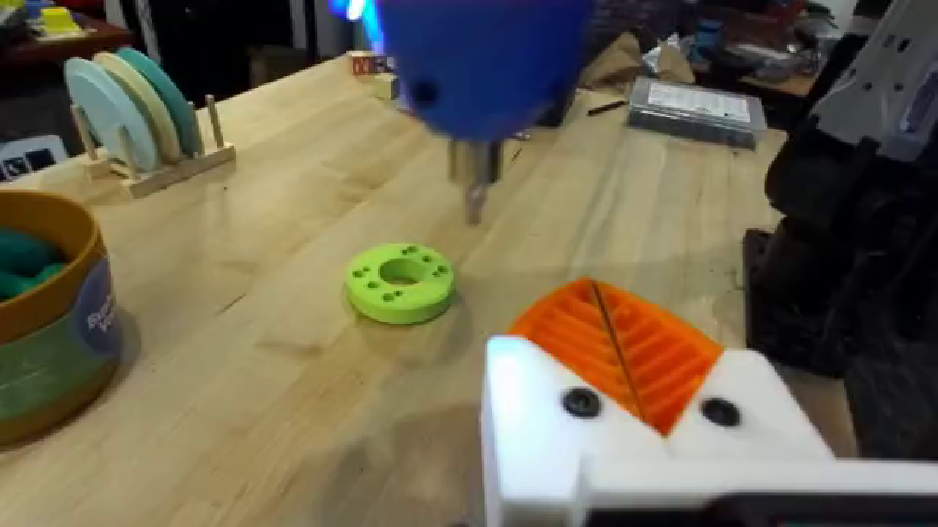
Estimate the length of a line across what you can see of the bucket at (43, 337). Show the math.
Actual size ≈ 14.2 cm
Edges: (61, 196), (61, 423)
Size in pixels = 423 - 196 = 227 px
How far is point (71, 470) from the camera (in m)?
0.295
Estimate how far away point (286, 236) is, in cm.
49.7
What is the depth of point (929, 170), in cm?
33.5
